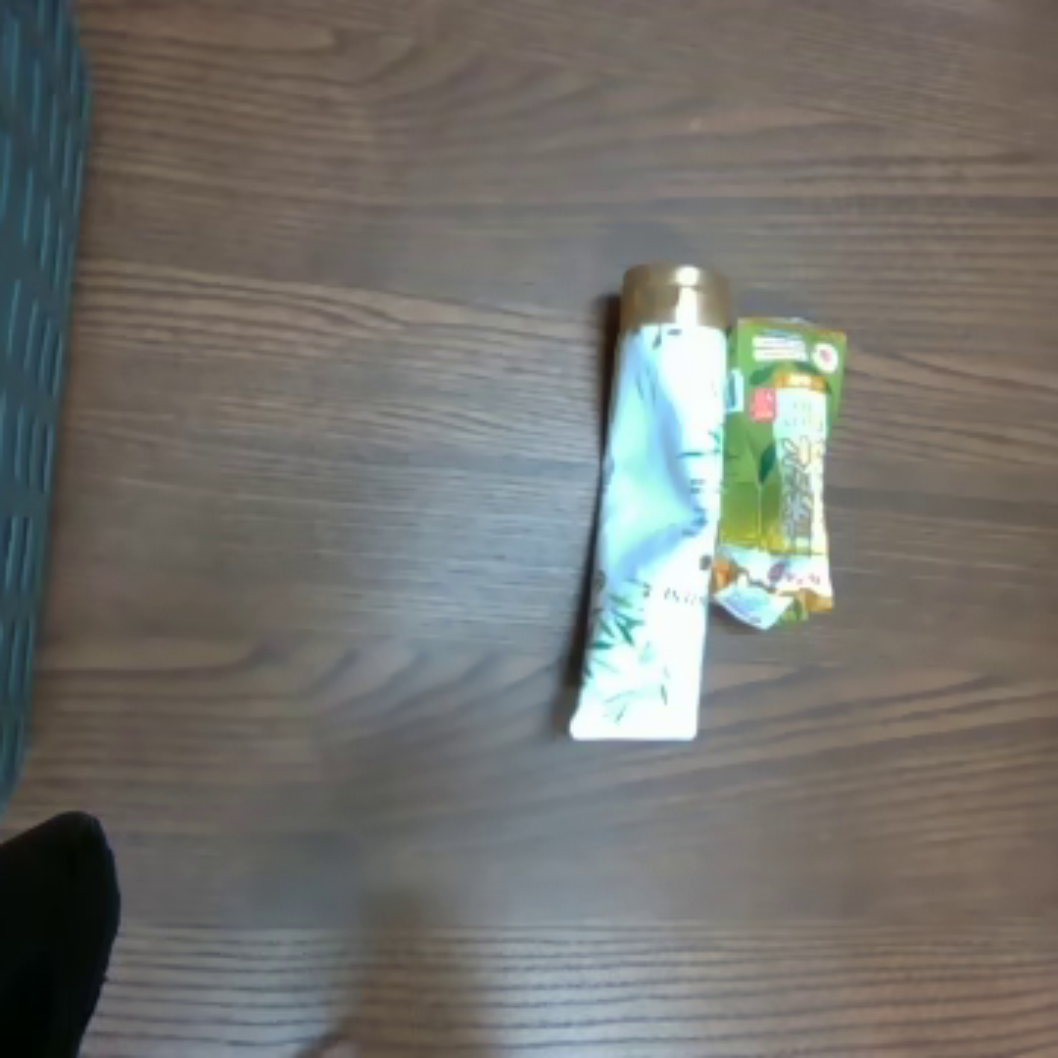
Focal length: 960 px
<question>Once the picture is rotated 180 degrees, which would have the smaller top-origin y pixel value, the green packet seen at x=789, y=354 or the white tube?</question>
<answer>The white tube.</answer>
<question>To back away from the green packet seen at x=789, y=354, should the gripper move toward the right or left side of the image?</question>
<answer>Left.</answer>
<question>If this photo were rotated 180 degrees, would the green packet seen at x=789, y=354 end up right of centre?</question>
<answer>No.</answer>
<question>Going from the bottom of the image toward the top, which do you get to later: the white tube or the green packet seen at x=789, y=354?</question>
<answer>The green packet.</answer>
